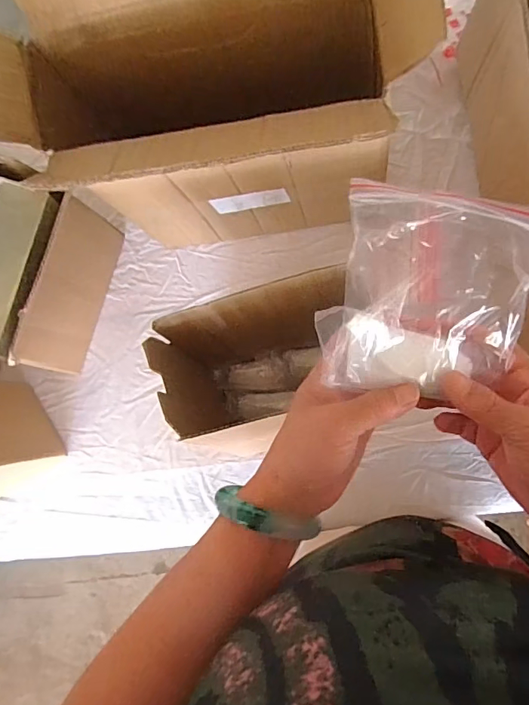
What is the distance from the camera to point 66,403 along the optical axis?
0.751 metres

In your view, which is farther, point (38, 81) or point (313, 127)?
point (38, 81)

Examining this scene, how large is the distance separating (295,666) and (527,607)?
0.115 meters

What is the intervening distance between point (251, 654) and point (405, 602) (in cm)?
7.9

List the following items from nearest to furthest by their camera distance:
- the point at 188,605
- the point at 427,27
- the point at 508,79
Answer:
the point at 188,605 → the point at 427,27 → the point at 508,79

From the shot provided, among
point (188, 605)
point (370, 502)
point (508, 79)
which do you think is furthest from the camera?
point (370, 502)

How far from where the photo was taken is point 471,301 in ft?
0.890

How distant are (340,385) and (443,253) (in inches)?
3.92

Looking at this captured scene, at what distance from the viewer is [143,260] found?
2.513 ft

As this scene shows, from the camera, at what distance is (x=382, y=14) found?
16.32 inches

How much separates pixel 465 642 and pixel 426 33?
431 millimetres

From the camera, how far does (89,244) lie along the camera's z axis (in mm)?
692

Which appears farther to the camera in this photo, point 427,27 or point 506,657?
point 427,27

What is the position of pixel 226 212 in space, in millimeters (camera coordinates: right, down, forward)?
(-46, -189, 649)

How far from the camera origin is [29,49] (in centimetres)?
51.5

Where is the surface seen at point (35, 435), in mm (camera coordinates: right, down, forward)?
(-322, 121, 704)

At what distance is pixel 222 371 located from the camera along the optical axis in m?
0.678

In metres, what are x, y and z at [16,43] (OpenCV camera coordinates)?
(-0.238, -0.302, 0.503)

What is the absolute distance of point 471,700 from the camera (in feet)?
0.568

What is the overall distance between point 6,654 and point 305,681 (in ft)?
5.463

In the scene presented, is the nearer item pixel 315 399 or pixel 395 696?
pixel 395 696

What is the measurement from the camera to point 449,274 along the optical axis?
26.9 cm

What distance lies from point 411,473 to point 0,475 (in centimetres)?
62.0
